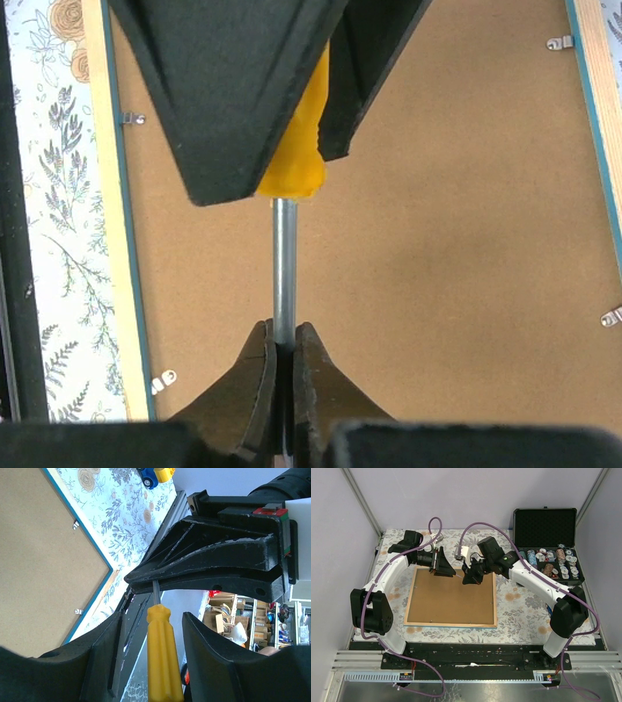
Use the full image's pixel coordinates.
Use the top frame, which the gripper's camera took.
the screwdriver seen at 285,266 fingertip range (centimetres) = 4
